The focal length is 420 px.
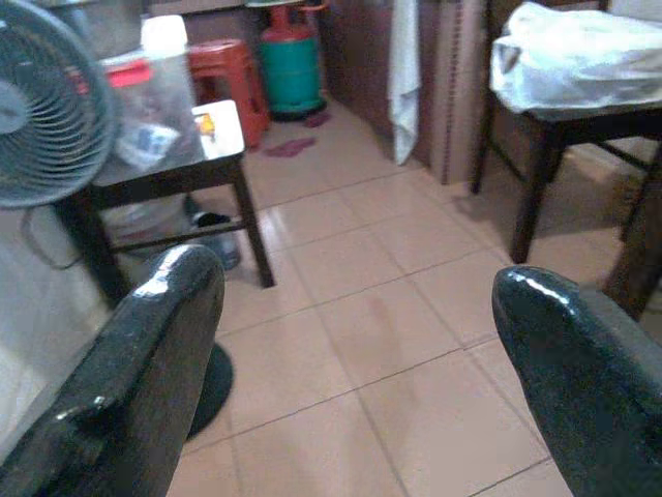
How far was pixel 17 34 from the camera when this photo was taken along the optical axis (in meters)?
0.489

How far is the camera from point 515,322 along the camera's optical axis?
91 mm

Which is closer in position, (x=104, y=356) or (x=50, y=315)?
(x=104, y=356)

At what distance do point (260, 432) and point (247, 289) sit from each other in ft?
1.359

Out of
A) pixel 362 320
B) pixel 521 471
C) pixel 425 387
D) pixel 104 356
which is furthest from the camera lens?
pixel 362 320

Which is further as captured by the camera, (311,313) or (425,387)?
(311,313)

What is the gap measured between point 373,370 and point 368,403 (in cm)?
7.9

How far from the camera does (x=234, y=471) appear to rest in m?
0.788

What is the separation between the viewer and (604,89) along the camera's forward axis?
3.008 ft

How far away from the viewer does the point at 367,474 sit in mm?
767

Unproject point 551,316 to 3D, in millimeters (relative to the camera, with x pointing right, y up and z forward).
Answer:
(41, -13, 78)

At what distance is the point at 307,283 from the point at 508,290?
1071 millimetres

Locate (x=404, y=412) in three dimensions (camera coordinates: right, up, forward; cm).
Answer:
(14.4, -33.5, 84.6)

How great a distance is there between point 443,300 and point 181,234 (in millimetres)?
671

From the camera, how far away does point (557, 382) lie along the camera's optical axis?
0.076 m

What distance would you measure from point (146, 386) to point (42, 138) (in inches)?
23.50

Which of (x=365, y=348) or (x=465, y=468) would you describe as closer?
(x=465, y=468)

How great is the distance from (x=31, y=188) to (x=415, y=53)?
1187mm

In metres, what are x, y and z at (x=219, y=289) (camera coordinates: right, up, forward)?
(-0.027, -0.010, 0.099)

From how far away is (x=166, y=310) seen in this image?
0.070 meters

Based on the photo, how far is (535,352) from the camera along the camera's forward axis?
84mm

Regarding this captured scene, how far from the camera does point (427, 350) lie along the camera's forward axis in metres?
0.954

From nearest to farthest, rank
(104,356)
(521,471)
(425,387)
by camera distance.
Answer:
1. (104,356)
2. (521,471)
3. (425,387)
